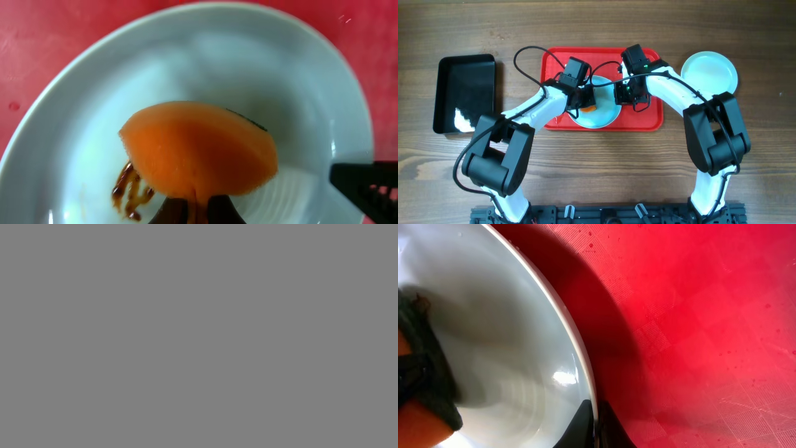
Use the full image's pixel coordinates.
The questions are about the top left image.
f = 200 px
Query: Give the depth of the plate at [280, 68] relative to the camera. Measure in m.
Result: Around 0.107m
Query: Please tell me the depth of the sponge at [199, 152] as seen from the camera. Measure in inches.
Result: Around 3.0in
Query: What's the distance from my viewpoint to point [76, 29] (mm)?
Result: Around 82mm
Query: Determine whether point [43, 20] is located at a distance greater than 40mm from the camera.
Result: Yep
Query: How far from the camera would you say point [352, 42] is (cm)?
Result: Around 12.6cm
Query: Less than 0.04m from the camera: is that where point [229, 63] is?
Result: Nope
